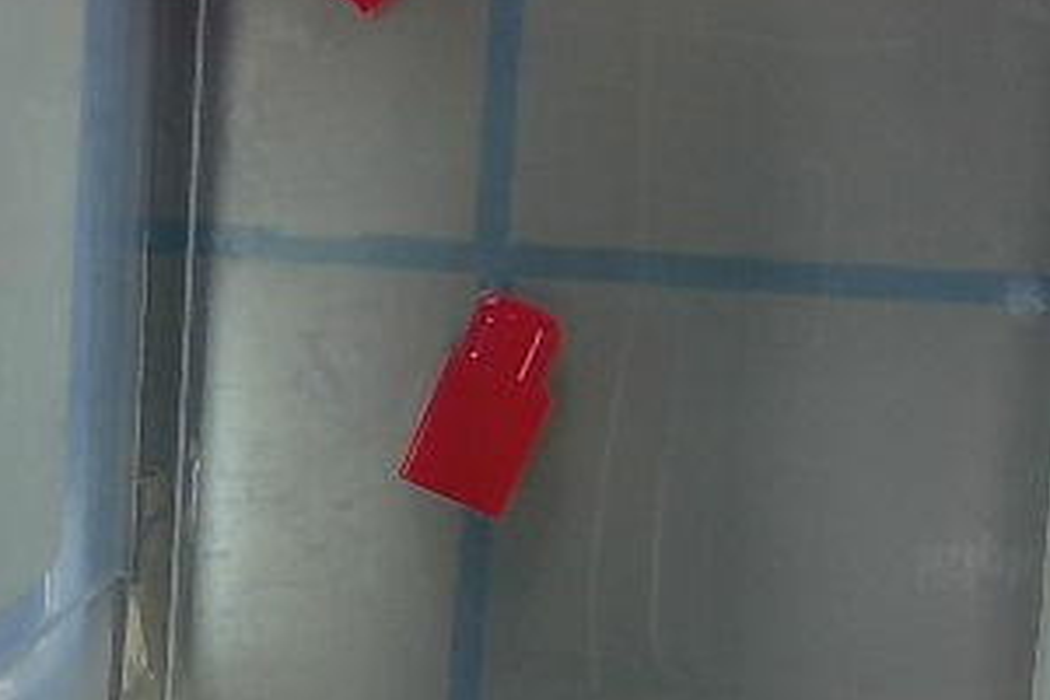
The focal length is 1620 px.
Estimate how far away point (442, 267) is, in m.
0.474
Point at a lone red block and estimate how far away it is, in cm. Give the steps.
Position in the image: (488, 407)
Edges: (448, 502), (534, 307)
Span in pixels = sqrt((534 - 448)^2 + (502 - 307)^2) = 213 px
Physical span: about 6.0 cm
Distance from the camera = focal length * physical span / span in pixels = 1620 * 6.0 / 213 = 45.6 cm
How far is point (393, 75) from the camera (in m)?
0.468
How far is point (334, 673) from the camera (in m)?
0.485
